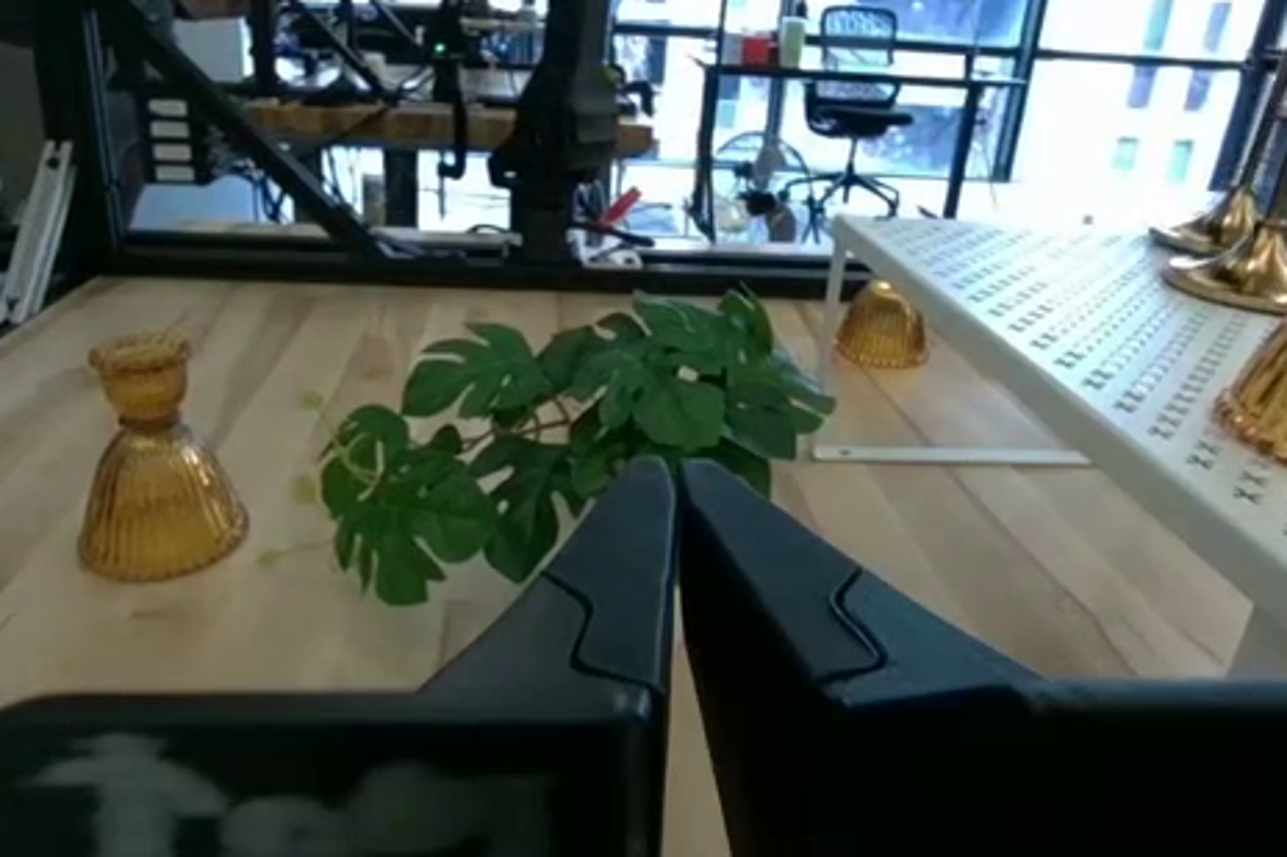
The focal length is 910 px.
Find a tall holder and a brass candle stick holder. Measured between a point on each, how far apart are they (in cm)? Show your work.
Tall holder: pixel (1249, 278), depth ≈ 35.7 cm
Brass candle stick holder: pixel (162, 525), depth ≈ 37.4 cm
Gap in the image plane ≈ 45.2 cm
Depth gap = 37.4 − 35.7 = 1.7 cm
Total distance = √(gap in the image plane² + depth gap²) = √(45.2² + 1.7²) = 45.2 cm
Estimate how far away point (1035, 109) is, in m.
3.585
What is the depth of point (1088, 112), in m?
3.614
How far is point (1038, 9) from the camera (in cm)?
346.2
